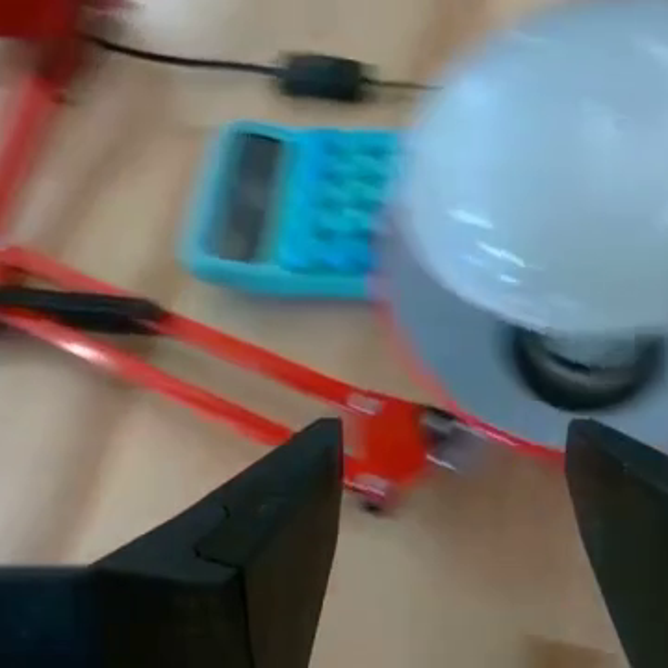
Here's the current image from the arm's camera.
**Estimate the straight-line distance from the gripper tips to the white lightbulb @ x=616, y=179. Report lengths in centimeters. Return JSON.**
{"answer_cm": 7.1}

